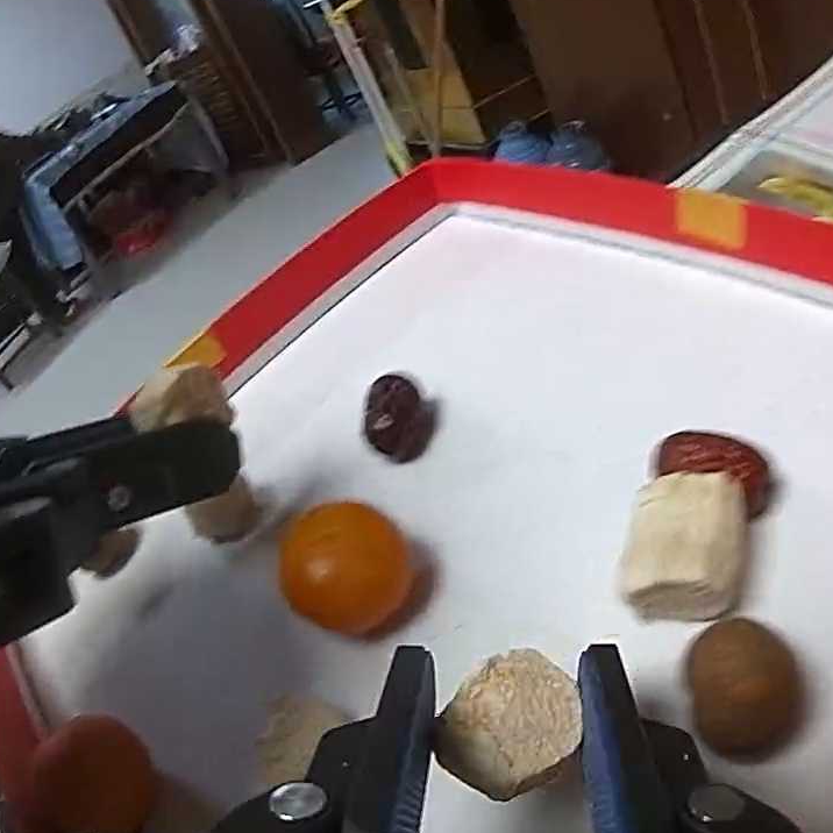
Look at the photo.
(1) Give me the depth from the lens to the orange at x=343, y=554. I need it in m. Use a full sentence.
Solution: In this image, the depth of the orange at x=343, y=554 is roughly 0.156m.
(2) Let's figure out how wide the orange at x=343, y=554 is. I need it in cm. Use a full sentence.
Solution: Side to side, the width of the orange at x=343, y=554 is about 3.1cm.
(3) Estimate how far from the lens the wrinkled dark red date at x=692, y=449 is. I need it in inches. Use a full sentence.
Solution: From the viewpoint of this photo, the wrinkled dark red date at x=692, y=449 is 6.2in away.
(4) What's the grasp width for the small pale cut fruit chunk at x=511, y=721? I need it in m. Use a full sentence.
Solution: In reality, the small pale cut fruit chunk at x=511, y=721 is 0.021m wide.
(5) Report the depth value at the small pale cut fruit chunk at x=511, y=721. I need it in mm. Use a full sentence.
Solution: In camera coordinates, the small pale cut fruit chunk at x=511, y=721 has a depth of 115mm.
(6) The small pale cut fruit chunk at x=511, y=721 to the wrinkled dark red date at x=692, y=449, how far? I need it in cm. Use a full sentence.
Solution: A string stretched from the small pale cut fruit chunk at x=511, y=721 to the wrinkled dark red date at x=692, y=449 would measure 7.6cm.
